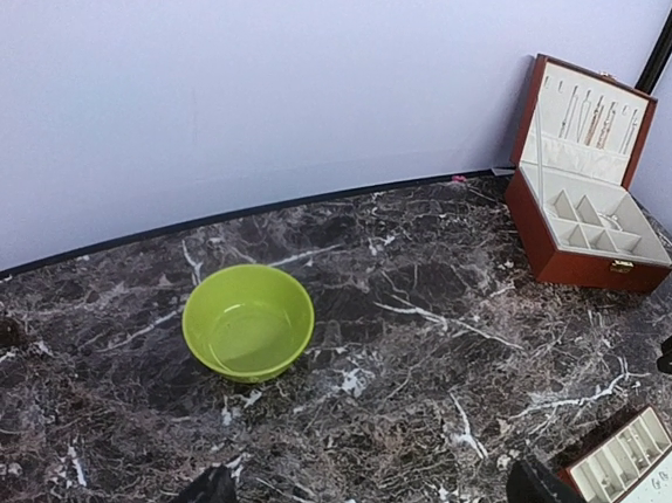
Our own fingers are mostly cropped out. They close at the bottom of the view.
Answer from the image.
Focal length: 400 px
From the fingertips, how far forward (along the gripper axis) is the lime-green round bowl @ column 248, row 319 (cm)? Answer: 25.7cm.
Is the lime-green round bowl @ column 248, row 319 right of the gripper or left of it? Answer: Left.
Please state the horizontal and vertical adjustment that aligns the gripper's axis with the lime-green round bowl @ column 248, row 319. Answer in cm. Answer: Left by 11.4cm / down by 10.1cm.
